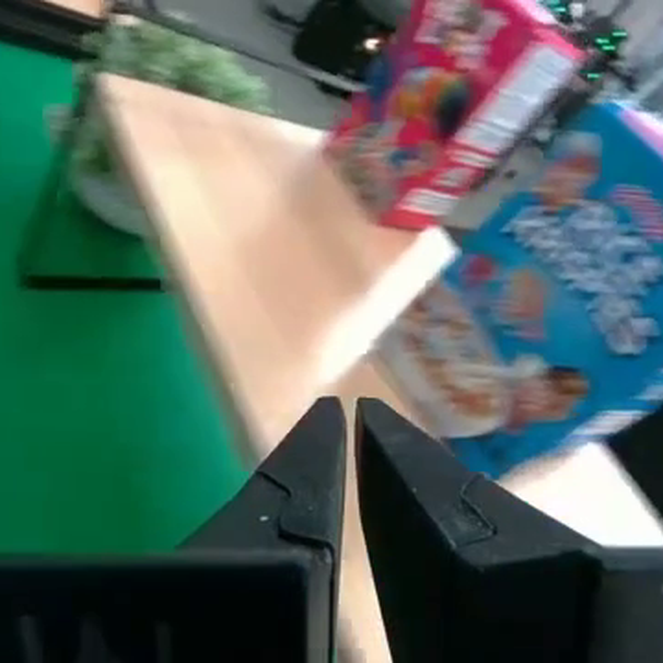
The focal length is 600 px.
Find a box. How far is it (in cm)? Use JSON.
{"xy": [474, 67], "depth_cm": 28.2}
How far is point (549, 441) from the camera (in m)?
0.196
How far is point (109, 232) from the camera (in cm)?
43.3
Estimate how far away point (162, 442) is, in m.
0.343
